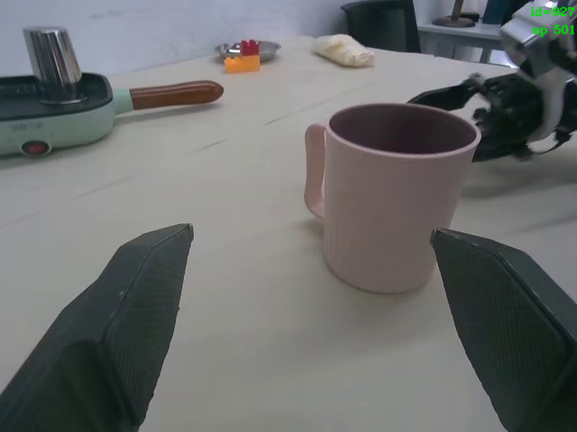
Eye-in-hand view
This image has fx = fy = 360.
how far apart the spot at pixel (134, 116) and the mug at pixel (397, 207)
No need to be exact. Around 403 mm.
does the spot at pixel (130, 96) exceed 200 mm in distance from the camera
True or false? True.
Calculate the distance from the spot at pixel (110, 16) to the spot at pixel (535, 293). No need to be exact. Around 772 mm.
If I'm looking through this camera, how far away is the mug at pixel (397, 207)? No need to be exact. Around 181 mm.
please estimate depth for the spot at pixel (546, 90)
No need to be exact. Around 285 mm.
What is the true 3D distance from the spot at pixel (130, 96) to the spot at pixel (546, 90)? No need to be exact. Around 438 mm.
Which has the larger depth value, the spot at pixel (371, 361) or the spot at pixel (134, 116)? The spot at pixel (134, 116).
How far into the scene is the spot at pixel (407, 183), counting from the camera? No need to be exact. Around 173 mm.
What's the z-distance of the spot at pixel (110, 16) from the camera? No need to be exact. Around 630 mm.
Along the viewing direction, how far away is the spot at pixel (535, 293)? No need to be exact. Around 64 mm.
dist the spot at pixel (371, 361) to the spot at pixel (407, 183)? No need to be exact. Around 92 mm.
